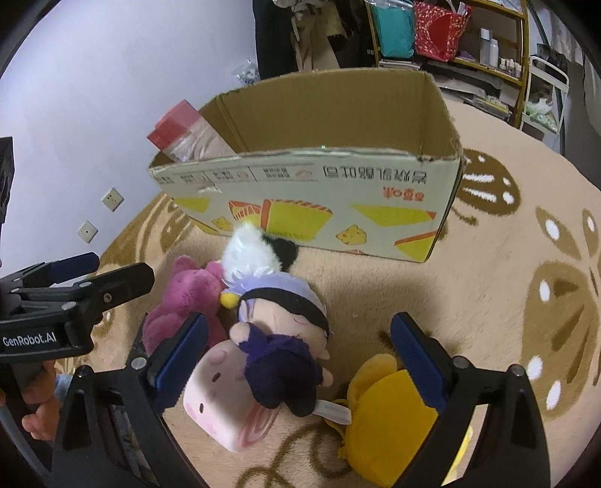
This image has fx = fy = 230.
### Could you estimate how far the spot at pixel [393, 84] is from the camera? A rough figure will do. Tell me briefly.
Approximately 167 millimeters.

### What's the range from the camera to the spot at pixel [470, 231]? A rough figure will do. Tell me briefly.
Looks like 178 millimeters.

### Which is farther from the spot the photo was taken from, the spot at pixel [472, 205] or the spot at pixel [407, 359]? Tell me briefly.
It's the spot at pixel [472, 205].

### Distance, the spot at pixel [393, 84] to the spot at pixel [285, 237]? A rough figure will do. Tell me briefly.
Around 184 millimeters, point to point.

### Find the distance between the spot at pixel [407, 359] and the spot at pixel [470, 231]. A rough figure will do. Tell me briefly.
They're about 163 millimeters apart.

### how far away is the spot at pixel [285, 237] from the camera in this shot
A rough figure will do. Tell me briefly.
Depth: 208 millimeters.

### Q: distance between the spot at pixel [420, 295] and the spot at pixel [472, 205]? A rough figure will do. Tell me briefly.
Straight line: 120 millimeters.

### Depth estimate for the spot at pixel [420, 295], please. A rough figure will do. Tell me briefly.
Approximately 165 millimeters.

